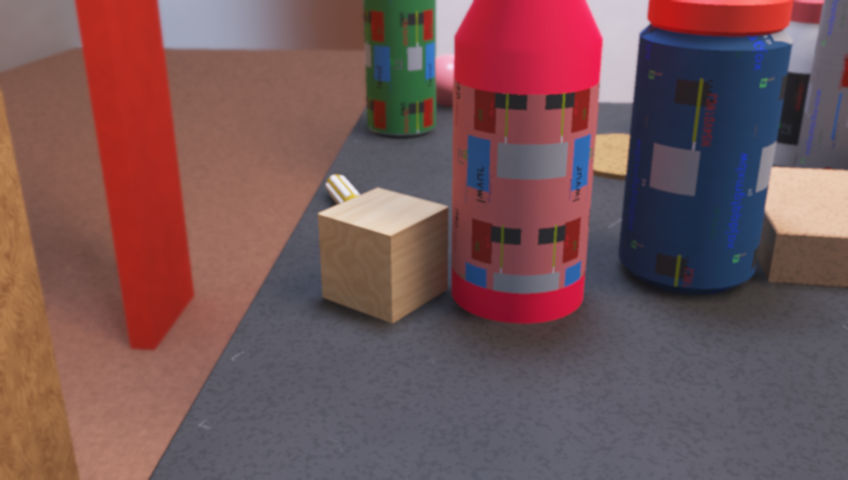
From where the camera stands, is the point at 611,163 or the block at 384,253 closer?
The block at 384,253 is closer.
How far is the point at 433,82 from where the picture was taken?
Roughly 635 mm from the viewpoint.
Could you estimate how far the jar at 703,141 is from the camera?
It's roughly 370 mm from the lens.
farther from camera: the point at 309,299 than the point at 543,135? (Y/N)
Y
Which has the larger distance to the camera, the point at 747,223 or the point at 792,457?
It would be the point at 747,223.
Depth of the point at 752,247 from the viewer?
About 398 mm from the camera.
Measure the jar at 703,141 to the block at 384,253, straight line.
Roughly 146 mm.
